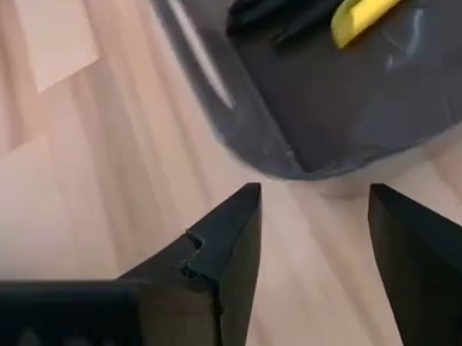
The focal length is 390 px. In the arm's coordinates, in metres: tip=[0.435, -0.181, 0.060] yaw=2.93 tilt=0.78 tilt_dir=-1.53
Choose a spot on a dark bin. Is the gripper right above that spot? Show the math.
Dark bin: at (382, 69)
Where the gripper would land: (341, 230)
Gap right in the image ≈ 0.024 m
Gap up in the image ≈ 0.070 m
Image right, in the arm's axes = (cos(yaw), sin(yaw)) = (cos(2.93), sin(2.93)) = (-0.978, 0.210)
Image up, in the arm's axes = (-sin(yaw), cos(yaw)) = (-0.210, -0.978)
Move = gap right · image right + gap up · image up = 0.024 · (-0.978, 0.210) + 0.070 · (-0.210, -0.978) = (-0.038, -0.063) m
Goal = tip + move = (0.435, -0.181) + (-0.038, -0.063) = (0.397, -0.244) m
Length of the move = √((-0.038)² + (-0.063)²) = 0.074 m
Lined up (within 0.02 m)? 0.074 ≥ 0.02, so no
